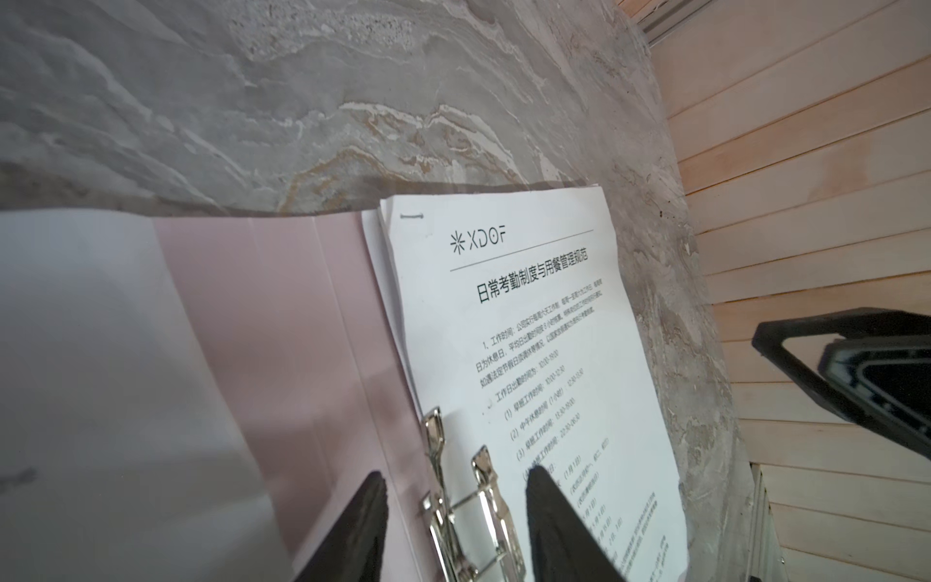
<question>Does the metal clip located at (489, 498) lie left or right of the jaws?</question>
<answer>right</answer>
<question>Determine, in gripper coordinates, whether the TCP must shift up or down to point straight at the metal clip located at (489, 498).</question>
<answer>down</answer>
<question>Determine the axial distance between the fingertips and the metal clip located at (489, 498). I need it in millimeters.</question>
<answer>21</answer>
